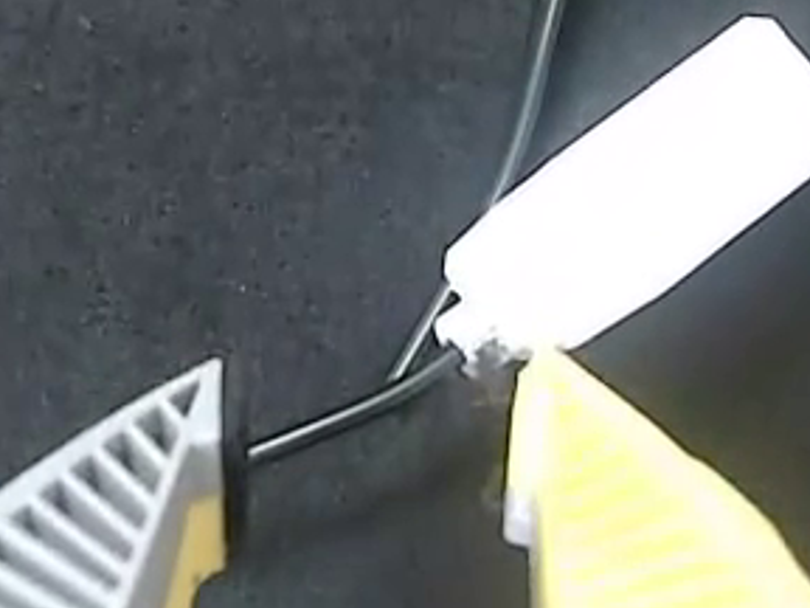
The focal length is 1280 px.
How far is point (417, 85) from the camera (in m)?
0.190
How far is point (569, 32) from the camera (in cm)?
19.2
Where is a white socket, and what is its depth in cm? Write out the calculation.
Pixel: (651, 212)
Endpoints: (579, 138), (684, 277)
Span in pixels = sqrt((684 - 579)^2 + (277 - 138)^2) = 174 px
Real span ≈ 2.1 cm
Distance from the camera = focal length * real span / span in pixels = 1280 * 2.1 / 174 = 15.4 cm
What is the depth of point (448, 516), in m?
0.171
